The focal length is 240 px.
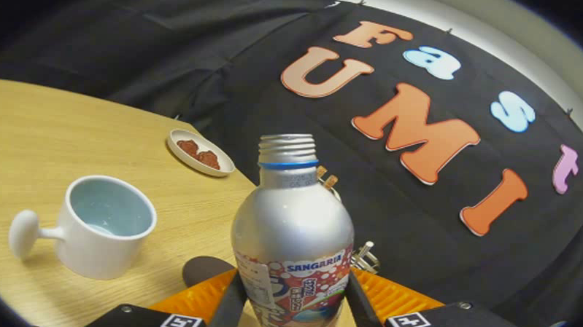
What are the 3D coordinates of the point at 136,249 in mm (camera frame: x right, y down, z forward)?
(-129, 78, 155)

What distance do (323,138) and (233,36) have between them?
2.086ft

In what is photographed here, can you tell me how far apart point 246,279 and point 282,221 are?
0.152 feet

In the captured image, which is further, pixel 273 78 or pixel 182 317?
pixel 273 78

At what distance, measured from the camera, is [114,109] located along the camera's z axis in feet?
1.573

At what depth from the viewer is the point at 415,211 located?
707 millimetres

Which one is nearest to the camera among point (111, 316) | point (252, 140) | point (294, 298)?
point (111, 316)

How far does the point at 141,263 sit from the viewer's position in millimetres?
202

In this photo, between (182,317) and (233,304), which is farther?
(233,304)

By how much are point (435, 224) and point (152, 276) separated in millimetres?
804

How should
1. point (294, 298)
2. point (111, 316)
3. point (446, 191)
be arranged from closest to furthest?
1. point (111, 316)
2. point (294, 298)
3. point (446, 191)

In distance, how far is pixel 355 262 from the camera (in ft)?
1.704

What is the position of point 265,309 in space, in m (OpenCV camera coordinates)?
(-0.014, 0.093, 0.109)

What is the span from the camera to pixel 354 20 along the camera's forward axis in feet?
2.821

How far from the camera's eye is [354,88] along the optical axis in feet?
2.706

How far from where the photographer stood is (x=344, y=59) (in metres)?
0.852

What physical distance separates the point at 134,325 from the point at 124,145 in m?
0.441

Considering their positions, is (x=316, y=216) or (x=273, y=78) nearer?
(x=316, y=216)

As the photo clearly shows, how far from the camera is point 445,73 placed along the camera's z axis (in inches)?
27.98

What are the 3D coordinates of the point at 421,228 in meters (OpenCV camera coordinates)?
(0.440, 0.238, 0.691)

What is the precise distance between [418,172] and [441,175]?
86 mm

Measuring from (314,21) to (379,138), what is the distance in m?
0.699

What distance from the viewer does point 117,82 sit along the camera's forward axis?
0.686 metres
